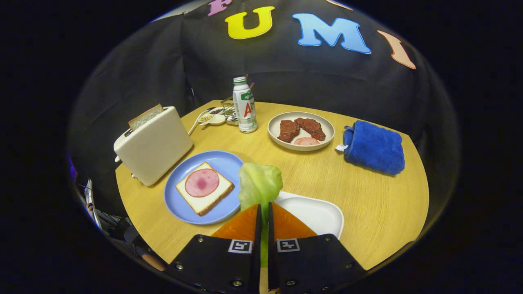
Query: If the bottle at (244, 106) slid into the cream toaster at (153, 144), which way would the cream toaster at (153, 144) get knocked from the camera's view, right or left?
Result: left
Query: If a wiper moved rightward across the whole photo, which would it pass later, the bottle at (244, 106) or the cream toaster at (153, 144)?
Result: the bottle
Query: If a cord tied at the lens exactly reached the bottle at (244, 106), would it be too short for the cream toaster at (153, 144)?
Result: no
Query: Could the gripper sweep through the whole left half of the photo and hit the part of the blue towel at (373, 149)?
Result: no
